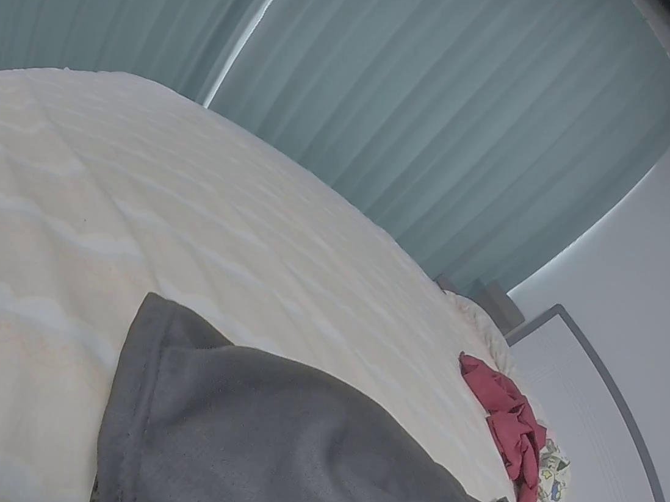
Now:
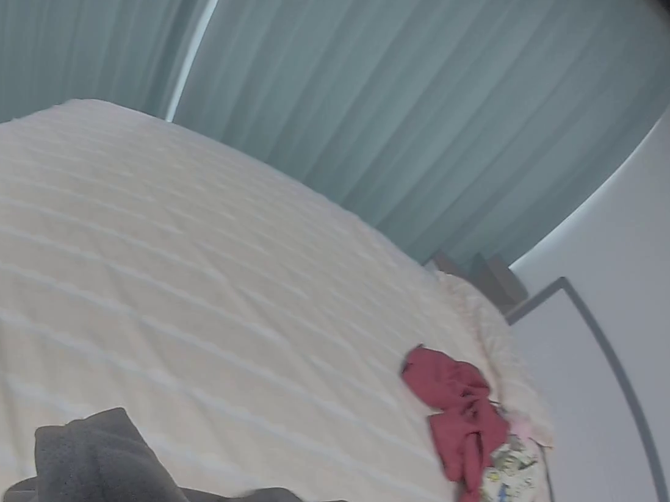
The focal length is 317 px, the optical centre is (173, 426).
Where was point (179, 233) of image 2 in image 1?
[274, 197]
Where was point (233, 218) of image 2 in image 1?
[307, 200]
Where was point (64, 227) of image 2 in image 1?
[163, 154]
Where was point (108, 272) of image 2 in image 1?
[229, 207]
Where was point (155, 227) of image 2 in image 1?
[251, 185]
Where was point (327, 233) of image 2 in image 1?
[373, 237]
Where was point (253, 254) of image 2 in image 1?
[336, 236]
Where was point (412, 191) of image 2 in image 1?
[426, 213]
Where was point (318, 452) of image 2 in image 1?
[445, 436]
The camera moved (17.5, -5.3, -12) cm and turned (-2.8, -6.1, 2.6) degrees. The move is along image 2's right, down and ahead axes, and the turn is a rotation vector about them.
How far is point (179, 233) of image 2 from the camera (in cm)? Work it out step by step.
In image 1: (274, 197)
Lens distortion: too large to triangulate
Depth: about 50.8 cm
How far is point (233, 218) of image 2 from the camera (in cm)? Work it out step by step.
In image 1: (307, 200)
Lens distortion: too large to triangulate
Depth: about 59.7 cm
